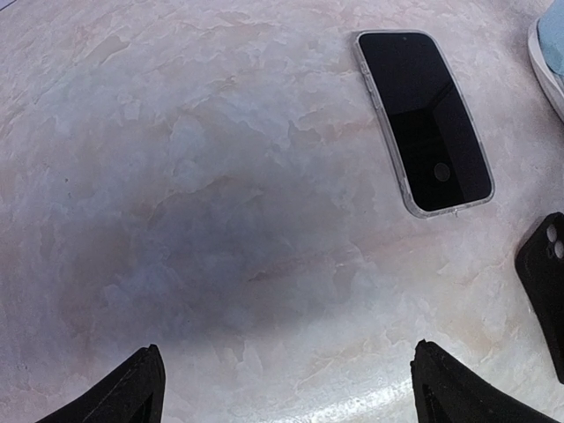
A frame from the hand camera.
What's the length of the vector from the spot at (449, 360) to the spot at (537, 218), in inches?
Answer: roughly 8.2 inches
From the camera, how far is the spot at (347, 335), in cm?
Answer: roughly 17.7 centimeters
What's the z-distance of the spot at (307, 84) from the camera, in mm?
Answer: roughly 210 millimeters
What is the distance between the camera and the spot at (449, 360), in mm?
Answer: roughly 74 millimeters
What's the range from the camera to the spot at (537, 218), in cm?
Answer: roughly 19.8 centimeters
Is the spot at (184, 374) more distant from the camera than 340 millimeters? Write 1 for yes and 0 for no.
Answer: 0
